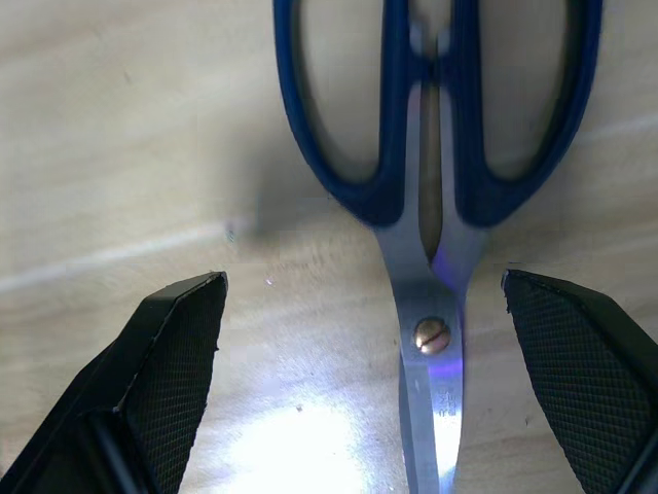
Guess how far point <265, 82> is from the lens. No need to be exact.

Along the camera's viewing axis, point <265, 82> is 0.11 m out.

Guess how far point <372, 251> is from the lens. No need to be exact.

Along the camera's viewing axis, point <372, 251> is 0.11 m out.

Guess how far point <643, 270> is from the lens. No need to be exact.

Along the camera's viewing axis, point <643, 270> is 0.11 m out.

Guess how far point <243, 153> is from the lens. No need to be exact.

Along the camera's viewing axis, point <243, 153> is 0.12 m out.

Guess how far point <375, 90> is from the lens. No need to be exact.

Along the camera's viewing axis, point <375, 90> is 0.11 m out.

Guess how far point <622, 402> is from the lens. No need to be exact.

Along the camera's viewing axis, point <622, 402> is 0.06 m out.

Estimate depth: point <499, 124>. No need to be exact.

Point <499, 124> lies at roughly 0.11 m from the camera.

